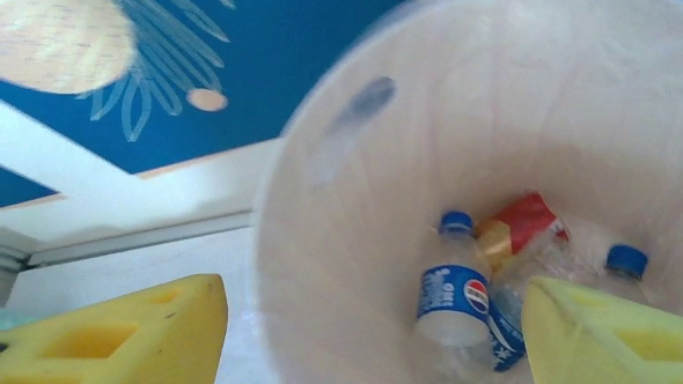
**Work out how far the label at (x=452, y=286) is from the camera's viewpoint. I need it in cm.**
36.2cm.

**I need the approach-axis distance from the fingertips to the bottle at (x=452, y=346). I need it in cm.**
17.1cm.

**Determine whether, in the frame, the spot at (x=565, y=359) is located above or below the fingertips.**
Below.

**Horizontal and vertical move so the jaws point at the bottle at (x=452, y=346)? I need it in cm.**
6.2cm right / 23.1cm down.

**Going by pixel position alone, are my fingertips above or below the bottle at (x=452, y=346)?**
Above.

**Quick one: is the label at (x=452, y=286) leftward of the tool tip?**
No.

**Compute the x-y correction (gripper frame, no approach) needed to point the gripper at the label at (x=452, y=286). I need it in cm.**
6.3cm right / 19.8cm down.

